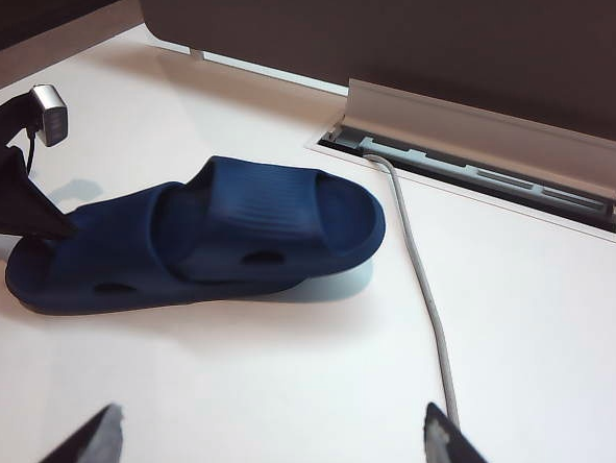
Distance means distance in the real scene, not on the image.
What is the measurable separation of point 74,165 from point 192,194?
0.26 meters

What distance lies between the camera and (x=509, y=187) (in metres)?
0.58

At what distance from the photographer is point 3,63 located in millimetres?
2638

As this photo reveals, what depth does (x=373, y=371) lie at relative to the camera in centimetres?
39.3

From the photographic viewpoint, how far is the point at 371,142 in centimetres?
65.4

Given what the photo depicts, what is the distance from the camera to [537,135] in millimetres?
577

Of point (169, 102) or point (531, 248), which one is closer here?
point (531, 248)

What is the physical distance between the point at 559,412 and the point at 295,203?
26.3 centimetres

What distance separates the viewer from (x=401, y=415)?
0.36 meters

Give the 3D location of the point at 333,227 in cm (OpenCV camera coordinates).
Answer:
(2.1, -0.3, 39.7)

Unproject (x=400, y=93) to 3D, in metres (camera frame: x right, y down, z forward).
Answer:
(0.126, -0.188, 0.641)

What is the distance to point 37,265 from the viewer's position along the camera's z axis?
0.44 meters

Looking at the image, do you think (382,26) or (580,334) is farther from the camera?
(382,26)

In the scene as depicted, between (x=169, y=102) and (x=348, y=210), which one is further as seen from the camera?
(x=169, y=102)

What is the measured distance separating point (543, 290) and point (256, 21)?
0.55 metres

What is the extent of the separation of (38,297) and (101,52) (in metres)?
0.62

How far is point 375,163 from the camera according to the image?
616mm
